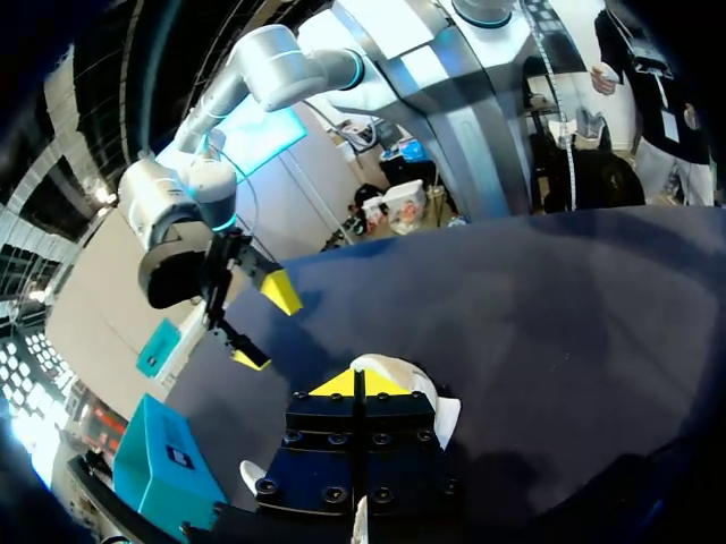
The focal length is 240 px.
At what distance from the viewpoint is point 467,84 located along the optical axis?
0.382 meters

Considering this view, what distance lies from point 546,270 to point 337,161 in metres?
2.964

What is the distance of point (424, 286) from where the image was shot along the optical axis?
0.382 m

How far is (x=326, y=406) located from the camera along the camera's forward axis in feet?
0.250

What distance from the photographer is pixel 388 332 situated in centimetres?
35.1

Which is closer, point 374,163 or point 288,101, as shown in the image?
point 288,101

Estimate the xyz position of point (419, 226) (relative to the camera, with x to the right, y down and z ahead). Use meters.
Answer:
(0.538, -0.479, 2.144)

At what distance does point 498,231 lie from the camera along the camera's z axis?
0.373 metres

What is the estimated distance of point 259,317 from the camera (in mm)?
630

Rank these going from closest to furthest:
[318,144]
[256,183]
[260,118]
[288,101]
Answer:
[288,101], [260,118], [256,183], [318,144]

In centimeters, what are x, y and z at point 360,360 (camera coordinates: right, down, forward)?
(-0.1, 6.4, 17.8)

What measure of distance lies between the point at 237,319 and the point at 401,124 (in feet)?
2.636

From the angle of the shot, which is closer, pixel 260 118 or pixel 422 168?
pixel 260 118

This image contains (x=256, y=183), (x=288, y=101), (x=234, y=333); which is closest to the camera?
(x=234, y=333)

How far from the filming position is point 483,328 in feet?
0.875

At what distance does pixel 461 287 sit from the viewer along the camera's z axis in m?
0.337

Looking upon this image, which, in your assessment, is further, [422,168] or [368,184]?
[368,184]

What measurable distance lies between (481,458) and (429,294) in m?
0.253

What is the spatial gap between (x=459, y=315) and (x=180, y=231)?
1.205ft

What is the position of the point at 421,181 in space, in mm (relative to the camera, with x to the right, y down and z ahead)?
(627, -998, 2301)

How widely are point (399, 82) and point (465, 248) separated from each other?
422mm

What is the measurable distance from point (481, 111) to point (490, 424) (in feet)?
2.210

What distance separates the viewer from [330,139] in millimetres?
2696
